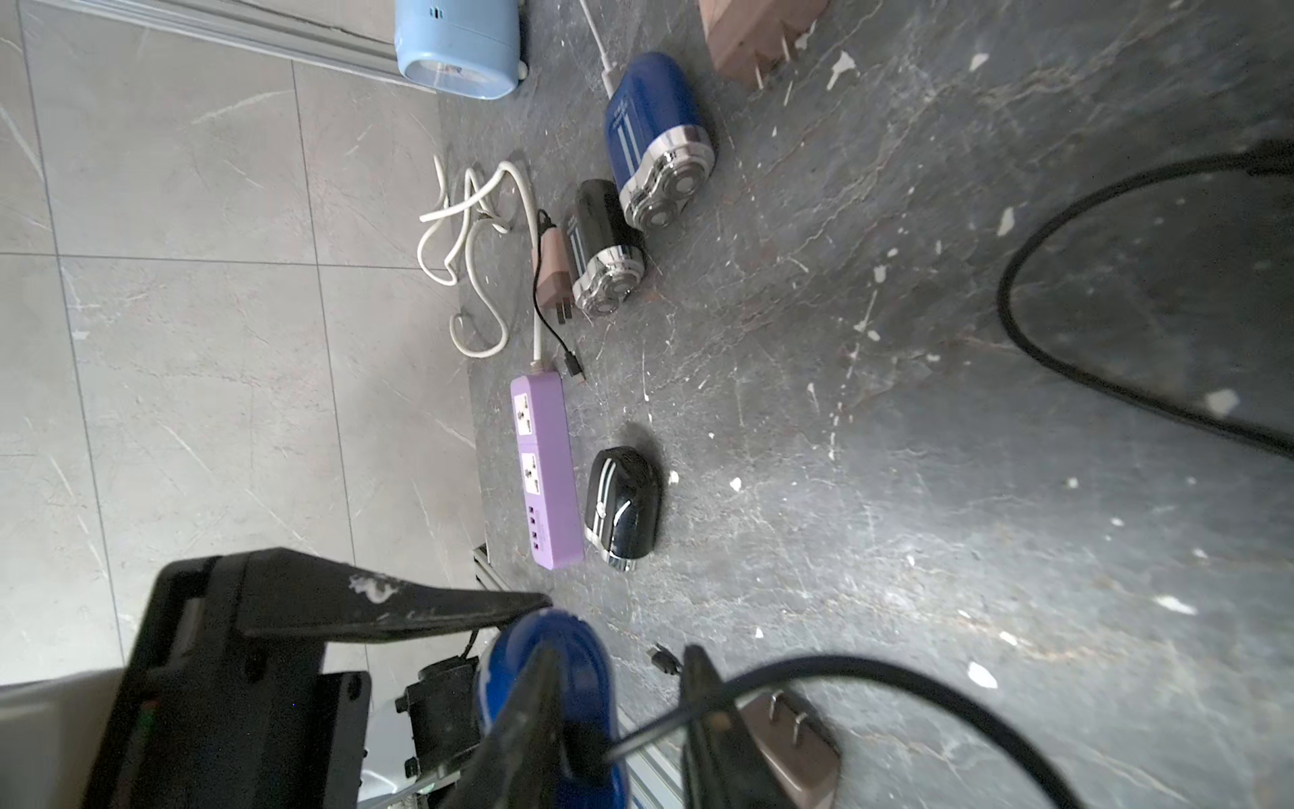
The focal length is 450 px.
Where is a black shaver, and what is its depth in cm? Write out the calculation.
Position in the image: (623, 508)
Edges: (587, 504), (660, 511)
Apparent span = √((660 − 587)² + (511 − 504)²) = 73 px
Physical span ≈ 5.0 cm
Depth = focal length × physical span / apparent span = 450 × 5.0 / 73 = 30.8 cm
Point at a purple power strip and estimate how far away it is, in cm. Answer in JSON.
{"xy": [546, 468], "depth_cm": 39.0}
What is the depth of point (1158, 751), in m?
0.120
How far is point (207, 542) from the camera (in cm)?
59.8
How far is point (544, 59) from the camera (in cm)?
36.7
